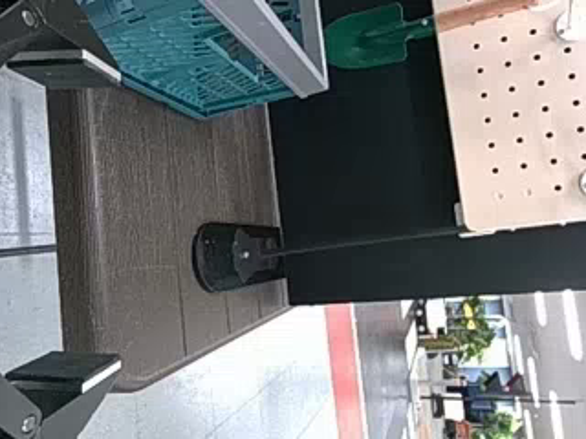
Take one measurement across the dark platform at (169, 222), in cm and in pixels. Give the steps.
True size ≈ 25.4 cm
Edges: (164, 110), (177, 368)
Size in pixels = √((177 - 164)² + (368 - 110)²) = 258 px
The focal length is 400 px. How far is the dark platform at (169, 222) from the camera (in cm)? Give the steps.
Distance = focal length × true size / size in pixels = 400 × 25.4 / 258 = 39.4 cm
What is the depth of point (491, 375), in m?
3.109
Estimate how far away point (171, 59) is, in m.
0.335
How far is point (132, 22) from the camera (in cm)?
27.3
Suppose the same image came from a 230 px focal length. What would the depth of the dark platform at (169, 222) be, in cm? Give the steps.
Distance = focal length × true size / size in pixels = 230 × 25.4 / 258 = 22.6 cm
